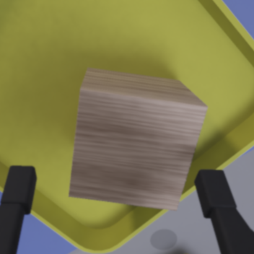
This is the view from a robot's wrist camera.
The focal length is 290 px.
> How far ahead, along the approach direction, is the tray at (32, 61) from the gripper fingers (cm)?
8.0 centimetres
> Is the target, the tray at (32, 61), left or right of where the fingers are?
left
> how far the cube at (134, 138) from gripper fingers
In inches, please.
0.8 inches
